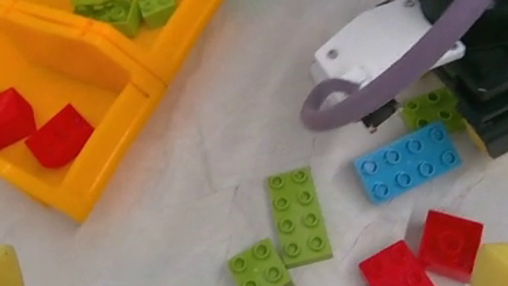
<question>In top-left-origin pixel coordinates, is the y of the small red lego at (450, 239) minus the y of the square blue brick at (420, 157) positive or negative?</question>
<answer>positive</answer>
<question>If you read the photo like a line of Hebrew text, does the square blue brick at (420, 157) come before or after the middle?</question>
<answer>before</answer>
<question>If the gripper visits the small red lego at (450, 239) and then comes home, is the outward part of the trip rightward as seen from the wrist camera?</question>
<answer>yes</answer>
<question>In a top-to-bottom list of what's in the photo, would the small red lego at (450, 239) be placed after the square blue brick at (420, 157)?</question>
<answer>yes</answer>
